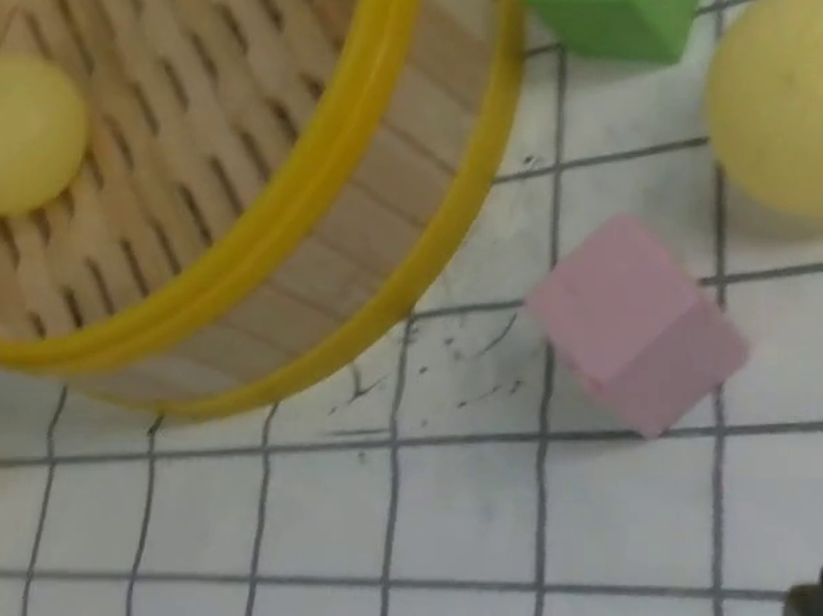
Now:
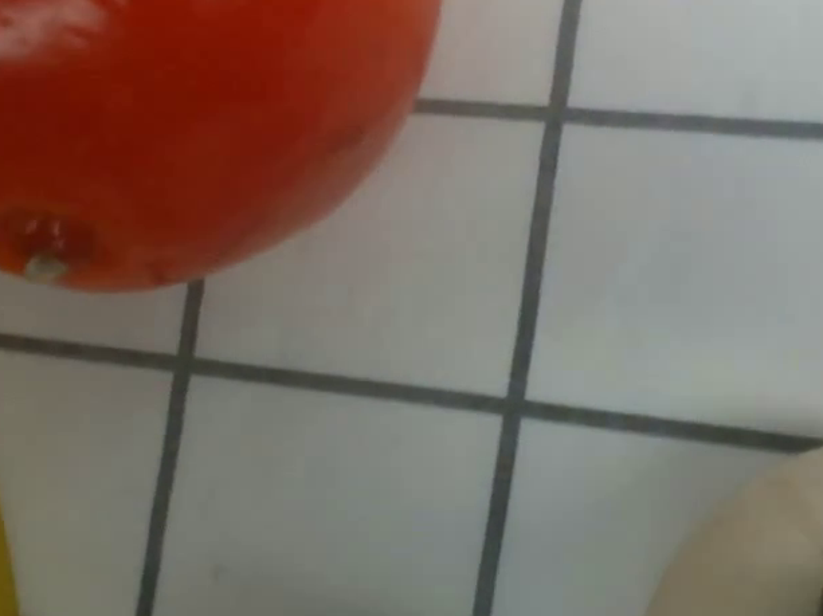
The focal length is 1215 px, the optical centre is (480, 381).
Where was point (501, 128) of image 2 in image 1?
out of view
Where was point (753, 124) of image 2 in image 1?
out of view
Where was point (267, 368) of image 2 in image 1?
out of view
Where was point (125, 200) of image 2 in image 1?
out of view
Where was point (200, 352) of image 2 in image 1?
out of view
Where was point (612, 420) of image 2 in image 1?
out of view
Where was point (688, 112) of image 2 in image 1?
out of view
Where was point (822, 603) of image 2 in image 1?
on the gripper
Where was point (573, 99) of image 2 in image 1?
out of view
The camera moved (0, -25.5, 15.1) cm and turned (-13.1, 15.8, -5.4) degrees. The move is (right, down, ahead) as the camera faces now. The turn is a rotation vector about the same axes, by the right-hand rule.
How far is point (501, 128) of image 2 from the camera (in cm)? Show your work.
Same point in image 1: out of view, so can't triangulate
Depth by eye ≈ 16.5 cm
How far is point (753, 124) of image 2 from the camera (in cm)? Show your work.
Same point in image 1: out of view, so can't triangulate
Depth by eye ≈ 15.6 cm
